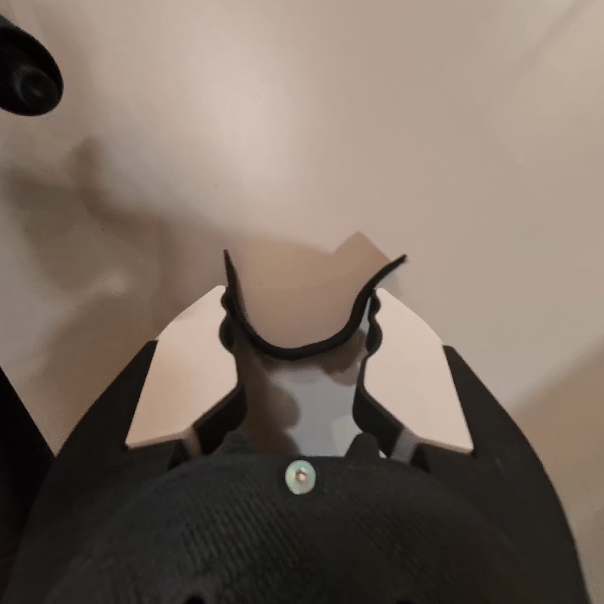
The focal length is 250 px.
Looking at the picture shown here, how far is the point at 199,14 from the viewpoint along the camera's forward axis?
0.15 m

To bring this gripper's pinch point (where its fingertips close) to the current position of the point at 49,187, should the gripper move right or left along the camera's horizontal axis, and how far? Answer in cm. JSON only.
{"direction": "left", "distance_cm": 14.6}

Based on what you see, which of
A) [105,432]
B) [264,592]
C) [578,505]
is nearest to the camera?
[264,592]

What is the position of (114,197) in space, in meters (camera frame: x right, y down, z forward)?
(-0.110, -0.061, 0.148)

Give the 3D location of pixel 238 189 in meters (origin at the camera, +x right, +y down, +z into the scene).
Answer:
(-0.037, -0.067, 0.150)

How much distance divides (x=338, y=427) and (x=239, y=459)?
0.338 ft

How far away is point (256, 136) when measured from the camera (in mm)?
152

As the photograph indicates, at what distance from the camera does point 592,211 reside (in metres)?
0.15

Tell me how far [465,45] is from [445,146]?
0.221 ft

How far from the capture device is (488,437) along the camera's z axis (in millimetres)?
62

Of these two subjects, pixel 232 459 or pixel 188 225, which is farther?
pixel 188 225

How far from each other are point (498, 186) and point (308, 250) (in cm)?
12.2

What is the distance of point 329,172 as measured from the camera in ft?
0.50

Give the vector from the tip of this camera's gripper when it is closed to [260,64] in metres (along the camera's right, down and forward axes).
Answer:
(-0.025, -0.138, 0.009)

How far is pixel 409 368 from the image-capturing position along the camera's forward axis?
8.1cm

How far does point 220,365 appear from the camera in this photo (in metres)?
0.08

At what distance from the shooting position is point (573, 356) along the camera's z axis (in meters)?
0.15

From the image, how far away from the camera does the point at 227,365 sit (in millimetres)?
80

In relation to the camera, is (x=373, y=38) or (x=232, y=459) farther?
(x=373, y=38)

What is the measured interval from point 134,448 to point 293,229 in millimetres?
123

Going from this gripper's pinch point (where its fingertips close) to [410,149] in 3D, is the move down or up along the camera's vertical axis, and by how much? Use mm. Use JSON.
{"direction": "up", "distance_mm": 85}

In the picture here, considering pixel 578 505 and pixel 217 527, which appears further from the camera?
pixel 578 505

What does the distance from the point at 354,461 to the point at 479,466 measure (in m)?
0.03

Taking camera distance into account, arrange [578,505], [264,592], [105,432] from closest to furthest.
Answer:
1. [264,592]
2. [105,432]
3. [578,505]

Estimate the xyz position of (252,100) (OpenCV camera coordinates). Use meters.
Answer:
(-0.030, -0.122, 0.153)

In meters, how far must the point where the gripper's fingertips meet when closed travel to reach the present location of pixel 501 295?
0.12

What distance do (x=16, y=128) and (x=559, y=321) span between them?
0.34 metres
